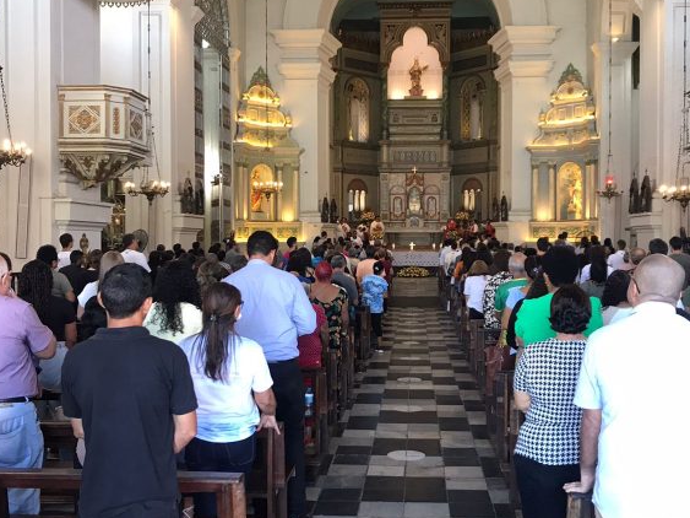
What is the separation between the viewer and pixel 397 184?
32.6m

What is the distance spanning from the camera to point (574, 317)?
3706 millimetres

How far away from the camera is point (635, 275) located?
9.64ft

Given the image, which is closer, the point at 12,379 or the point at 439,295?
the point at 12,379

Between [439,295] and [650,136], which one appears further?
[439,295]

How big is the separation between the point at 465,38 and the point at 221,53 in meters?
13.6

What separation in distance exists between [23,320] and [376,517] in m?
2.57

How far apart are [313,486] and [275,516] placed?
4.42 ft

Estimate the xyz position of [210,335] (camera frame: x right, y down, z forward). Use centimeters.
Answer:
(-63, 36, 386)

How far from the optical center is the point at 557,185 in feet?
82.8

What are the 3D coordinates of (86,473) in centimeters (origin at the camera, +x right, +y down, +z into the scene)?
(-91, 75, 294)

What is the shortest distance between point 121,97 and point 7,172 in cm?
186

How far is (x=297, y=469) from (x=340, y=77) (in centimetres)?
2843

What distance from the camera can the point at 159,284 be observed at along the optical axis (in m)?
4.30

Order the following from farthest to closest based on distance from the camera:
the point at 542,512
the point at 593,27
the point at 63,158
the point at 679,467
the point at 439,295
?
the point at 593,27, the point at 439,295, the point at 63,158, the point at 542,512, the point at 679,467

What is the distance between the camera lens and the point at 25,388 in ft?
14.2

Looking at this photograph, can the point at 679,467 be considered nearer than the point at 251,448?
Yes

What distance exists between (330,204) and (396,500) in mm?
21699

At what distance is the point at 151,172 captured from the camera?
51.7ft

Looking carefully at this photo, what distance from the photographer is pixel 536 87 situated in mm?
25424

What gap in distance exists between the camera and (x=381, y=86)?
1332 inches

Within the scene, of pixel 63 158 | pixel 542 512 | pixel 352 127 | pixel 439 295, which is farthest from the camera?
pixel 352 127

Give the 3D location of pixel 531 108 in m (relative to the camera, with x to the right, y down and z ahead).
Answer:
(5.82, -4.69, 25.49)
